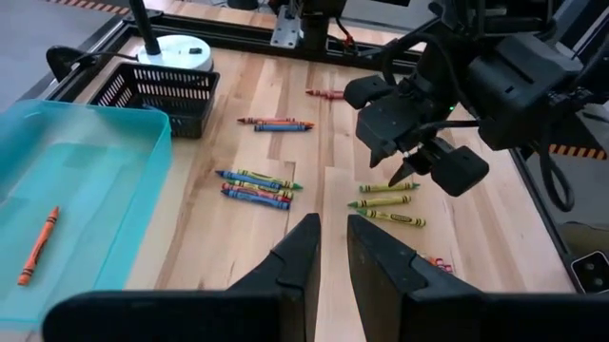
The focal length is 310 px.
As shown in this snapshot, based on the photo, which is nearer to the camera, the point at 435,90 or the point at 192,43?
the point at 435,90

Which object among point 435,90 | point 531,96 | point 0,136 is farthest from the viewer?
point 0,136

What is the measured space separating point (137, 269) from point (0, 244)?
149 mm

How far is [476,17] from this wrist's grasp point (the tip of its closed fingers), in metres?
0.228

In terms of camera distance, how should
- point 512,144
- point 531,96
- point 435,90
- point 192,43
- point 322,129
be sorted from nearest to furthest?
point 531,96 → point 512,144 → point 435,90 → point 322,129 → point 192,43

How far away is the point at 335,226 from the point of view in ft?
1.291

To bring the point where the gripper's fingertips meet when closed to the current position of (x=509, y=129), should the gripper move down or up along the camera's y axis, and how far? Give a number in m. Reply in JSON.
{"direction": "up", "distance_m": 0.054}

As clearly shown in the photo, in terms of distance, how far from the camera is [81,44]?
200.7 centimetres

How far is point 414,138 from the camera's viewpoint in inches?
11.85

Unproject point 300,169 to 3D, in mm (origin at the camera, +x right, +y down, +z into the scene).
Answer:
(-10, -6, 446)

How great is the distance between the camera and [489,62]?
0.247 metres

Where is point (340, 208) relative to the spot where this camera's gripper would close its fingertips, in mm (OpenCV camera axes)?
(34, 27, 302)

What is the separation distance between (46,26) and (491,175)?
281.7 cm

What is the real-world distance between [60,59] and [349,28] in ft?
1.878

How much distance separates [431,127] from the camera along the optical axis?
1.003 feet

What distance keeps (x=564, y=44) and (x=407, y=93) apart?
279.5 cm

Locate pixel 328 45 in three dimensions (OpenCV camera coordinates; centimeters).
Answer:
(4.5, -27.0, 64.4)

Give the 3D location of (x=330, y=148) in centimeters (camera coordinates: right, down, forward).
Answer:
(3.6, -3.9, 48.0)

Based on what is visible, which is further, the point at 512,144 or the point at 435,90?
the point at 435,90

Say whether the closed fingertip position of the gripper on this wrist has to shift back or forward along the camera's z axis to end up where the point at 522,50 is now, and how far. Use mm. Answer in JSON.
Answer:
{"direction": "forward", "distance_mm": 122}

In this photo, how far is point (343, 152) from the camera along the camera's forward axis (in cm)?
47.8

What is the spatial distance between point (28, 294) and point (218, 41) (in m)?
0.507

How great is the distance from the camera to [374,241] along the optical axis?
8.2 cm

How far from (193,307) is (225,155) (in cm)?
42.8

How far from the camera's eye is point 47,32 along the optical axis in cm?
204.7

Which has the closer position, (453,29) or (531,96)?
(531,96)

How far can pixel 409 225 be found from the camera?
40.7 cm
